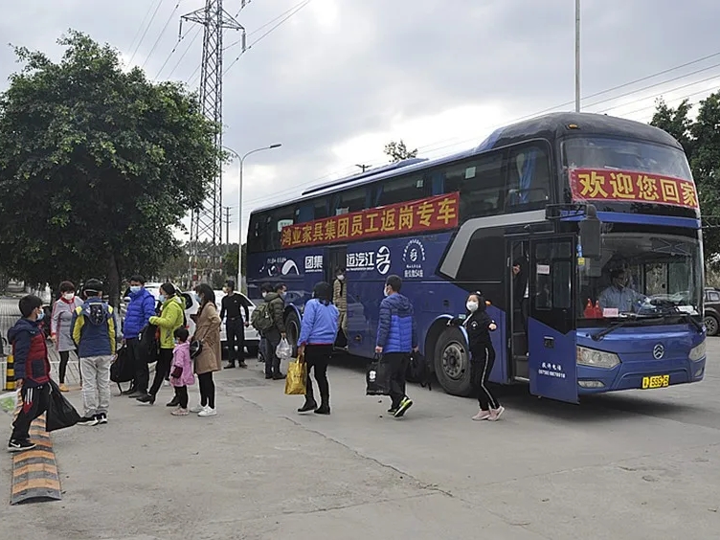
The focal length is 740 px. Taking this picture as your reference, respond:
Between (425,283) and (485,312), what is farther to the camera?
(425,283)

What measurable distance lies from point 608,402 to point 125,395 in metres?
7.10

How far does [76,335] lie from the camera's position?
9080mm

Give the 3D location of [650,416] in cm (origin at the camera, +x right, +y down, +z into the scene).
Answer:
(373, 189, 940)

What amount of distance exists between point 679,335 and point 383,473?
465cm

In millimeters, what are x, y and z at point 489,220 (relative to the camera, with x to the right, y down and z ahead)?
(1801, -684, 10224)

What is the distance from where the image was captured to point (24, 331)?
24.6 feet

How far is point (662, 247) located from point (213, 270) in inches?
1406

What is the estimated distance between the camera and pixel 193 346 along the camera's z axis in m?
9.48

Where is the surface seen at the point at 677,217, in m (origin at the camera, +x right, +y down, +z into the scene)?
(4.03, -0.66, 9.30)

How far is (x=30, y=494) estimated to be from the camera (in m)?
5.89

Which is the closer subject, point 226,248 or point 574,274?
point 574,274

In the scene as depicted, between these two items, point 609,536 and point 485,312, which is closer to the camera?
point 609,536

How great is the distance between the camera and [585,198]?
28.9 feet

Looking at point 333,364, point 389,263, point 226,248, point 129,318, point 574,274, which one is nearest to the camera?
point 574,274

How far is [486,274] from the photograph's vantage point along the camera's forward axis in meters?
10.2

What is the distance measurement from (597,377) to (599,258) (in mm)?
1413

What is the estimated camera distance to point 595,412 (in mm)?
9754

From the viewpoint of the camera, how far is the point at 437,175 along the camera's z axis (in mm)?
11606

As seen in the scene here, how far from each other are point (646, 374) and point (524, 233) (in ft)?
7.55

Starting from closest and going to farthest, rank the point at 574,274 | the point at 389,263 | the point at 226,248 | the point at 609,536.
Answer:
the point at 609,536 < the point at 574,274 < the point at 389,263 < the point at 226,248

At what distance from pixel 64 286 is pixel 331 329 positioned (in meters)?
4.18

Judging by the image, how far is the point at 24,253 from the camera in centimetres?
1947
